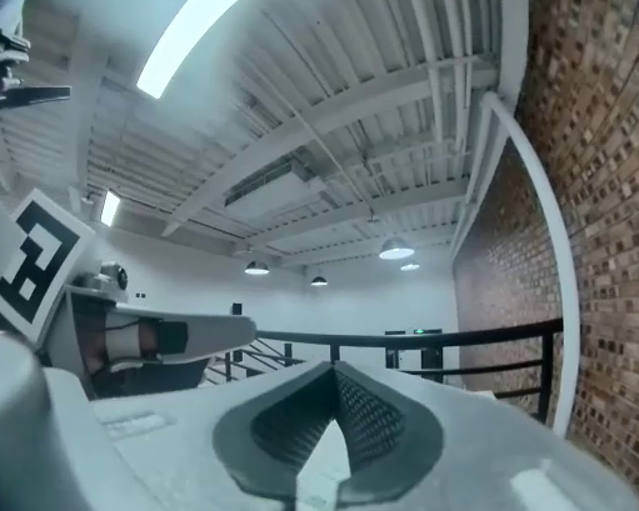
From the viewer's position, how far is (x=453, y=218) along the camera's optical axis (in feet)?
12.78

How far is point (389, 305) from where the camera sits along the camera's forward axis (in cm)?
616.0

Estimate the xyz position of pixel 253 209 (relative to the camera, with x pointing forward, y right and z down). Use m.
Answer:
(2.940, -1.064, -0.744)

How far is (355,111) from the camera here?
4.578 feet

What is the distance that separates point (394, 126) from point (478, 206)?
5.665ft

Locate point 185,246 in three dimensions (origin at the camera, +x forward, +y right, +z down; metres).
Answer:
(4.259, -3.356, -0.249)

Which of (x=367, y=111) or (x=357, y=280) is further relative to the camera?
(x=357, y=280)

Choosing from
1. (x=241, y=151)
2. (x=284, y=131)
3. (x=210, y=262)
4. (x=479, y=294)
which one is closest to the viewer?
(x=284, y=131)

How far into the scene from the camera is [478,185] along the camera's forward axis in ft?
6.57

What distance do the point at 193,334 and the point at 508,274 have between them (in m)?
2.58

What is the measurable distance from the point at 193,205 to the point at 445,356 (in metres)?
7.93

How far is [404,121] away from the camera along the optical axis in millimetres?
1739

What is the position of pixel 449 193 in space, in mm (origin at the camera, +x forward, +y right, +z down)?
(2588, 2075, -1040)

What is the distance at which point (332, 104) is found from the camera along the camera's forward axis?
1.50m

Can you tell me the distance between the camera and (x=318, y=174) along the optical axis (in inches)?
98.24

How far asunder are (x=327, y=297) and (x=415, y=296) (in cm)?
334.7

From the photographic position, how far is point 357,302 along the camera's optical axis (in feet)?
22.14

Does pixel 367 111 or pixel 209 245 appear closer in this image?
pixel 367 111

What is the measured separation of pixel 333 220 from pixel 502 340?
3.21 meters

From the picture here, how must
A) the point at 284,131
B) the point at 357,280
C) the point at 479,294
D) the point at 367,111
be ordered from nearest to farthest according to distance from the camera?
the point at 367,111
the point at 284,131
the point at 479,294
the point at 357,280

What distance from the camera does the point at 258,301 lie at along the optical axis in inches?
228.91

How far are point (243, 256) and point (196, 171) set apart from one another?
3459 millimetres

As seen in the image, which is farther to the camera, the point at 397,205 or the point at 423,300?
the point at 423,300
